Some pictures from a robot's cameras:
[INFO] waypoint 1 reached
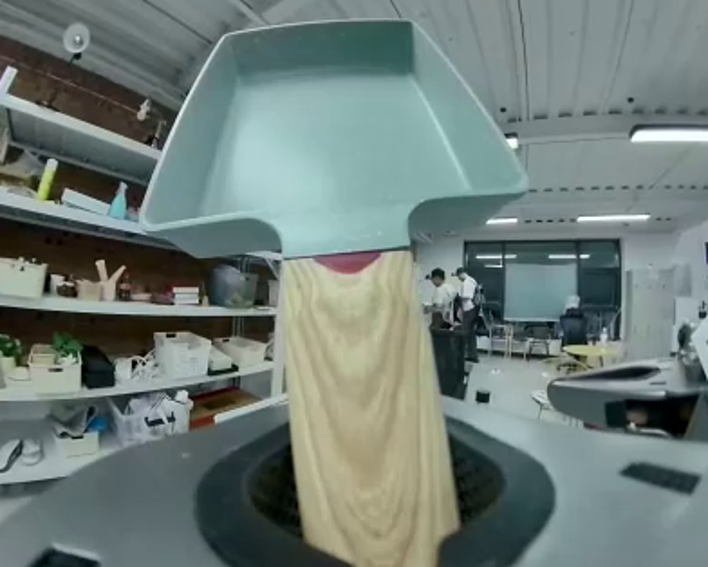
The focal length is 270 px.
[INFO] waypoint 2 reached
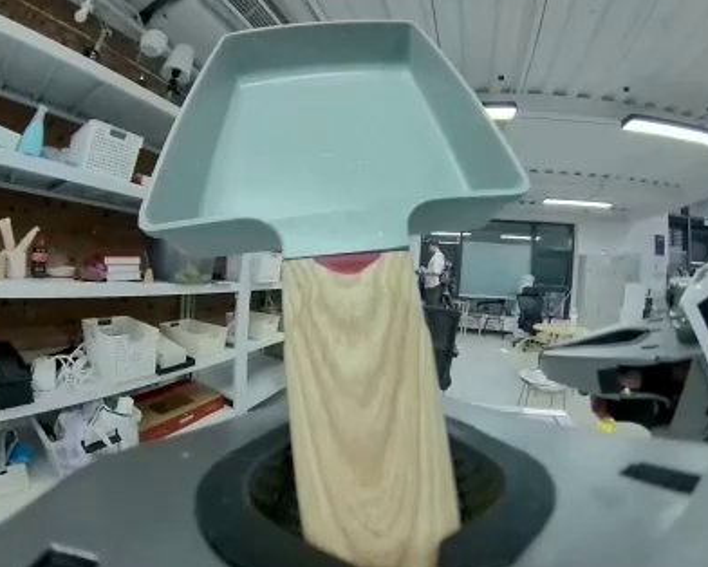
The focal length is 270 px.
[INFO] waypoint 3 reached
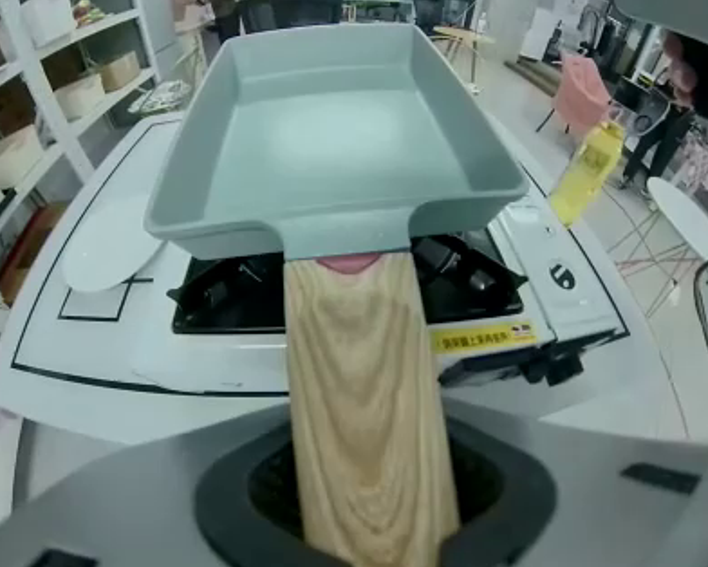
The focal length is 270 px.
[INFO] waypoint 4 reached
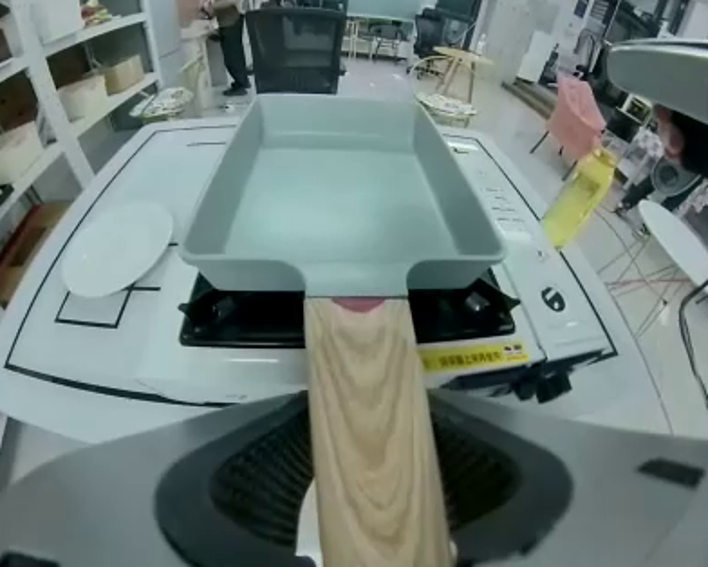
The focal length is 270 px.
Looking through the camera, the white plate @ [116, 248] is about 0.28 metres away.
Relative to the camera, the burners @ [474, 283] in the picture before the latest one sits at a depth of 0.17 metres.
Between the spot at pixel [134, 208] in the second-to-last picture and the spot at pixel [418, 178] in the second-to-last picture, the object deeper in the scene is the spot at pixel [134, 208] in the second-to-last picture.
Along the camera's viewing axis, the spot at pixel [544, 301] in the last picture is 0.19 metres out.
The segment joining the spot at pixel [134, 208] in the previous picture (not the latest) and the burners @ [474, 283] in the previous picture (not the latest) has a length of 0.42 metres.
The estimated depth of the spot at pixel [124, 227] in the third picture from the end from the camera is 1.44 metres.
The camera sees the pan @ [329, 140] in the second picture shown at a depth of 0.14 metres.
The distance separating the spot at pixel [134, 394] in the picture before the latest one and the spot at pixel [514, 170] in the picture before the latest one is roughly 0.31 metres.
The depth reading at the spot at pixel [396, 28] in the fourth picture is 3.85 metres.
